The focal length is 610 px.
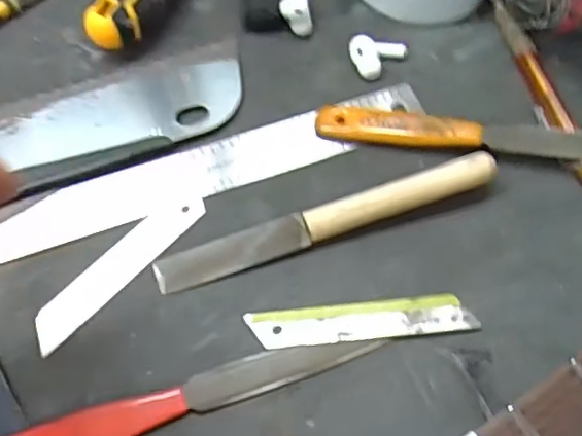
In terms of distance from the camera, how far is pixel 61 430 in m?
0.26

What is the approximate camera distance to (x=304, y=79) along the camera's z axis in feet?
1.13

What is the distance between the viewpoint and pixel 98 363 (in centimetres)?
27.2

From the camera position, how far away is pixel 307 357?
0.27 metres

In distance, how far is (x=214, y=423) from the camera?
0.26 meters

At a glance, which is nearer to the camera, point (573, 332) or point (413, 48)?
point (573, 332)

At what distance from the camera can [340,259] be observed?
0.29m

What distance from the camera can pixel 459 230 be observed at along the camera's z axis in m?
0.30

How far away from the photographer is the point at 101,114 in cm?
32.4

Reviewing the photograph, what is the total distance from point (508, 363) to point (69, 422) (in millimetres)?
194

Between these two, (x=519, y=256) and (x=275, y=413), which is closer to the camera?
(x=275, y=413)

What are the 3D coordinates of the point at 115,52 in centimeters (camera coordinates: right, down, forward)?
(-10.0, -9.4, 34.9)

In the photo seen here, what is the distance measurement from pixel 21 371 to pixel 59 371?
0.053 feet

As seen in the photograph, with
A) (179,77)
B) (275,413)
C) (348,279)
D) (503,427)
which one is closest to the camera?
(503,427)

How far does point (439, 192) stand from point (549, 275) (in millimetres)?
66

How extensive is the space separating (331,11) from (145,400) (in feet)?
0.80

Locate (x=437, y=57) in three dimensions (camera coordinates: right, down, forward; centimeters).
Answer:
(8.5, -9.3, 35.3)

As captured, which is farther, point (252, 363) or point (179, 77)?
point (179, 77)

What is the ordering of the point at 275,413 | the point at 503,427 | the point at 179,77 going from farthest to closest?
the point at 179,77 > the point at 275,413 > the point at 503,427

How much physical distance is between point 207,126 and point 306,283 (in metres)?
0.10

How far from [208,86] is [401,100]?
0.11 m

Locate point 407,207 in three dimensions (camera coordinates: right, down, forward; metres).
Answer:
(0.057, -0.005, 0.297)

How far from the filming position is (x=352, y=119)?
32.5 centimetres
